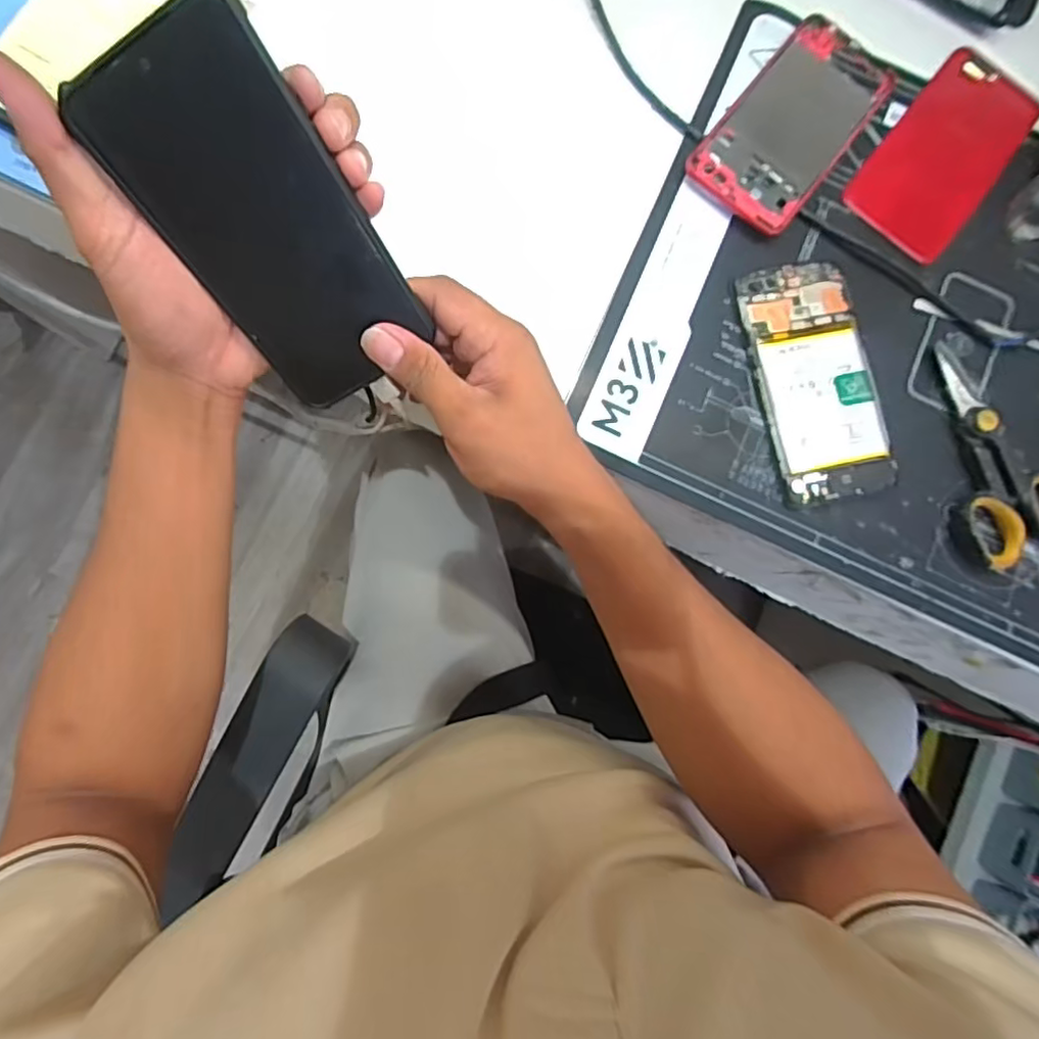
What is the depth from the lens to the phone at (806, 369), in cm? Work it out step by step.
Opposite edges: (784, 264), (847, 497)
Physical span across the view ≈ 15.0 cm
Span in pixels = √((847 - 784)² + (497 - 264)²) = 241 px
Focal length ≈ 620 px
Depth = focal length · physical span / span in pixels = 620 · 15.0 / 241 = 38.6 cm
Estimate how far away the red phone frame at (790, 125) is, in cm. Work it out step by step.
Opposite edges: (856, 44), (721, 208)
Physical span across the view ≈ 13.6 cm
Span in pixels = √((856 - 721)² + (208 - 44)²) = 212 px
Depth = focal length · physical span / span in pixels = 620 · 13.6 / 212 = 39.8 cm
